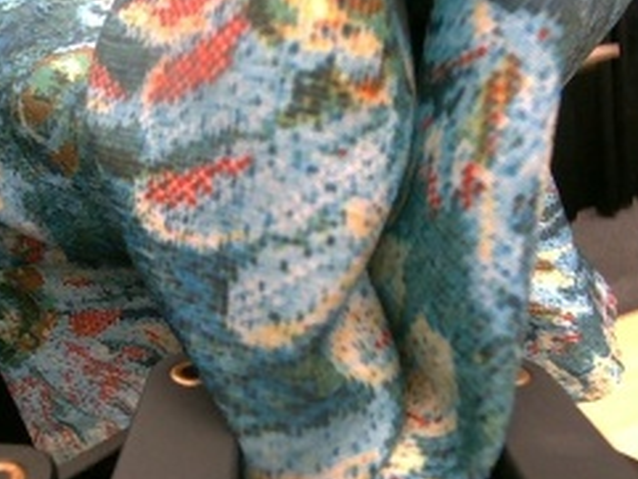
Which sits in front relative to the camera, pixel <618, 136> or pixel <247, 273>? Answer in JSON.
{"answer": "pixel <247, 273>"}
Guess how far pixel <14, 459> is from the lens. In centimeters, please. Answer in JSON.
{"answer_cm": 6.1}
the depth at pixel <258, 350>? In centimeters, please. Answer in JSON.
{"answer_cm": 6.3}
Depth of pixel <207, 3> from the viewer? In centimeters, please. Answer in JSON.
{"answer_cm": 6.3}
Guess how far pixel <176, 146> is from the lens. In centimeters, please. Answer in JSON.
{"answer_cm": 6.2}
